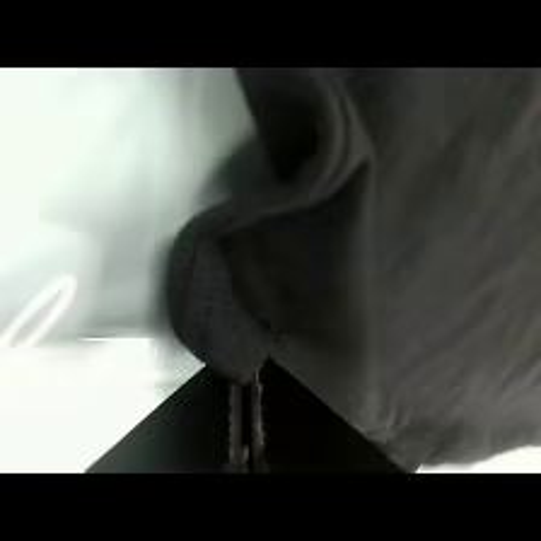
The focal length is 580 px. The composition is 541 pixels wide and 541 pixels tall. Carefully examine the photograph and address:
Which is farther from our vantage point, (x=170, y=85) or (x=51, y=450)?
(x=51, y=450)

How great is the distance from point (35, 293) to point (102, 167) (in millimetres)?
34

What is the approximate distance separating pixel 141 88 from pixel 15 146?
2.8cm

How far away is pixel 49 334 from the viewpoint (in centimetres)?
14.4

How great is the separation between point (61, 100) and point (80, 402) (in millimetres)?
88

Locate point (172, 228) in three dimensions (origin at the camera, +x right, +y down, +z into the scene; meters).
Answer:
(-0.020, -0.013, 0.145)

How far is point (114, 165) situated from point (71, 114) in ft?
0.049

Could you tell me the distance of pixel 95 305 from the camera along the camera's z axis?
0.480 feet

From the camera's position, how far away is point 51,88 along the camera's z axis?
111mm

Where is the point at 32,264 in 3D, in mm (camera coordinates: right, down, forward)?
(-49, -3, 130)

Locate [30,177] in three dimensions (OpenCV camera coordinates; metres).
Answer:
(-0.045, -0.021, 0.118)

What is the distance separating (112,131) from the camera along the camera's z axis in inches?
4.79

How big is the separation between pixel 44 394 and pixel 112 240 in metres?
0.050

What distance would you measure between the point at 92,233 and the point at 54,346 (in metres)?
0.034

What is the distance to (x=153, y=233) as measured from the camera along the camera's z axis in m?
0.143

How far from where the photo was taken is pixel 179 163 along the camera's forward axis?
0.443 feet

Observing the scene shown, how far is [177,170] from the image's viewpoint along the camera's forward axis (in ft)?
0.446

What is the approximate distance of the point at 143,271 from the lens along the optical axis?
0.487 feet

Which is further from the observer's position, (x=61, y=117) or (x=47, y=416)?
(x=47, y=416)

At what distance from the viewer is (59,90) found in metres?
0.111
